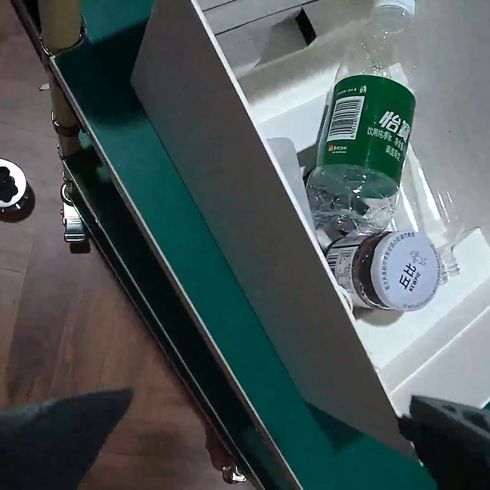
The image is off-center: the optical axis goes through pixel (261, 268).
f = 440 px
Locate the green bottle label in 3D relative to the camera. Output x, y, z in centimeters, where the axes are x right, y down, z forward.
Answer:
(6.8, -9.5, 28.1)
